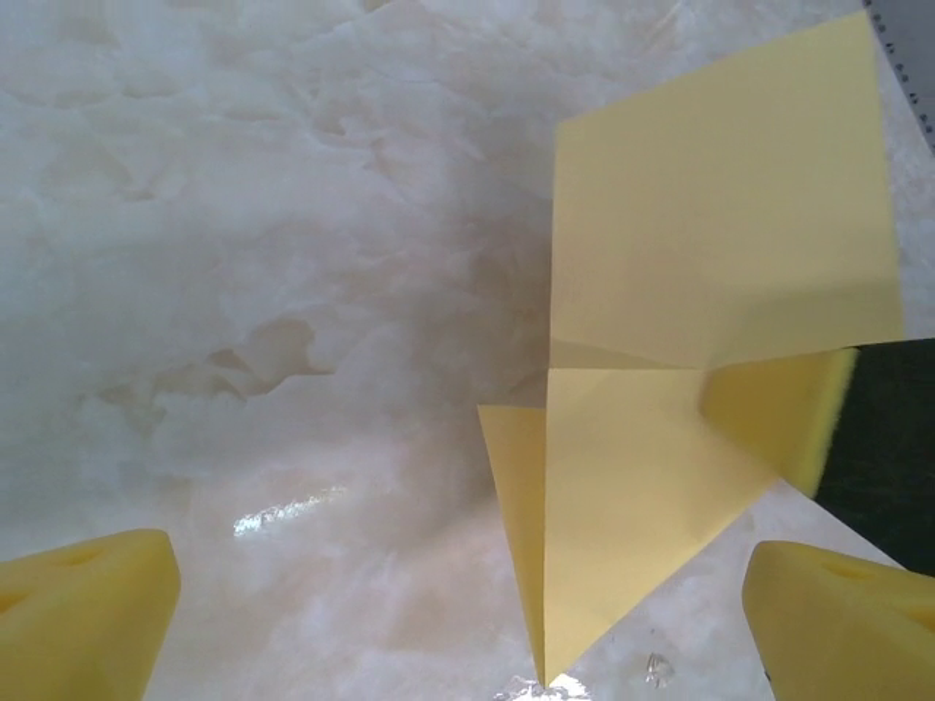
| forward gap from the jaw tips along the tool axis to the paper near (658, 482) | 5.4 centimeters. |
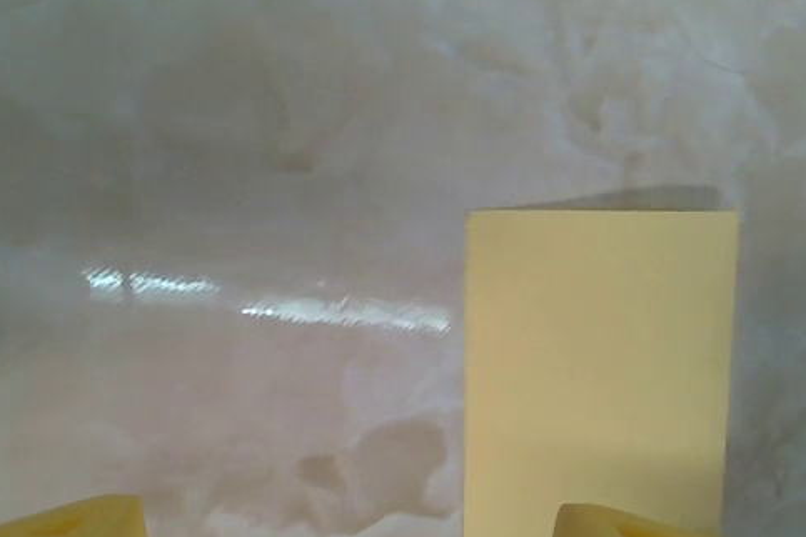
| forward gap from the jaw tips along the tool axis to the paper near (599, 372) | 8.9 centimeters. |
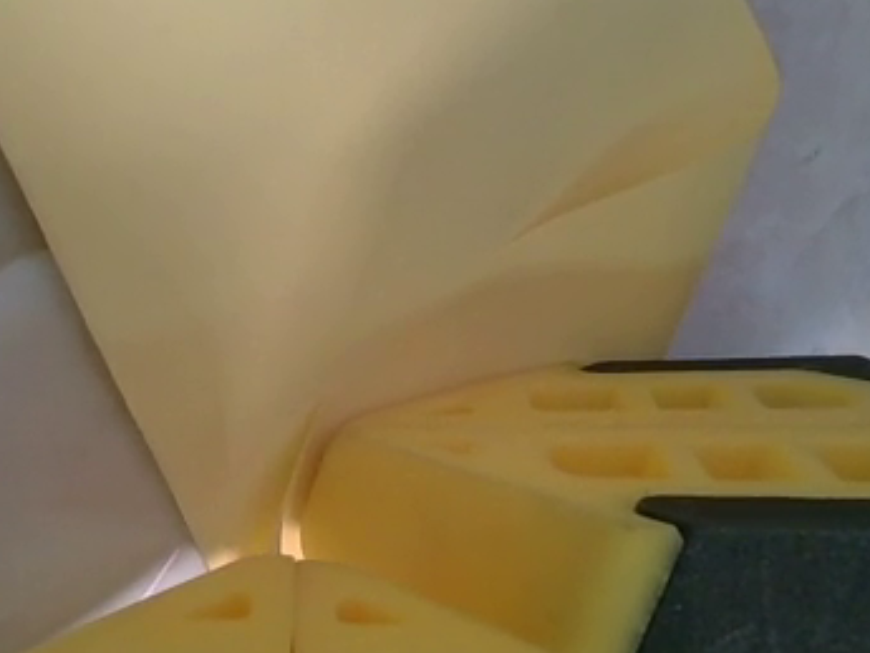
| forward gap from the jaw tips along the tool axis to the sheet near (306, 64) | 2.4 centimeters. |
